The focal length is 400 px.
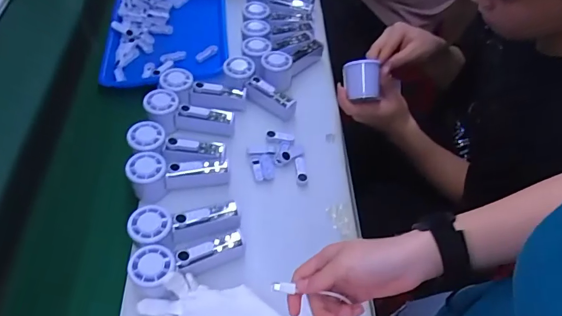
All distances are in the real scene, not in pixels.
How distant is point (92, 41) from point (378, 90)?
1195 millimetres

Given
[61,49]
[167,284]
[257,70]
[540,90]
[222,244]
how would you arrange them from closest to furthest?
[167,284], [222,244], [540,90], [257,70], [61,49]

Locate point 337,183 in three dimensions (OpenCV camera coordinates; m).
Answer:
(0.093, 0.043, 0.662)

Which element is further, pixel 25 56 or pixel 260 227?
pixel 25 56

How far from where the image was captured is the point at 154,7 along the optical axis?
3.108ft

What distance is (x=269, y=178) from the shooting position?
25.80 inches

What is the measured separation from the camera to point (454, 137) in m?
0.881

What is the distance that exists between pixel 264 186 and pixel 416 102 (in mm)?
432

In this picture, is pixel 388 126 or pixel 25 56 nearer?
pixel 388 126

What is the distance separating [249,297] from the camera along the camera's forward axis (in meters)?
0.521

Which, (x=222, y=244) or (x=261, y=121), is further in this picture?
(x=261, y=121)

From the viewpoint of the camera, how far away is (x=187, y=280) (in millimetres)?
520

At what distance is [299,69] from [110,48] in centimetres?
39.2

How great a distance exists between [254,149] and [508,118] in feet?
1.372

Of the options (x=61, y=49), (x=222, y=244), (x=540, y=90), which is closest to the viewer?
(x=222, y=244)

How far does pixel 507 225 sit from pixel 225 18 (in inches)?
30.92

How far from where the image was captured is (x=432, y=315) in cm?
47.7

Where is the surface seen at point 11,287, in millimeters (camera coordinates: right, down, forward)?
(-545, 261, 789)

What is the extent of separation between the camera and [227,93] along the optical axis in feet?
2.428

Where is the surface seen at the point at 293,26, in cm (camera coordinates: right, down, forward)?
(2.5, -27.3, 86.0)

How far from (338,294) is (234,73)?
0.472 metres

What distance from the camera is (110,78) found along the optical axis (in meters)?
0.805

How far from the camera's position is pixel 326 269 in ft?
1.204
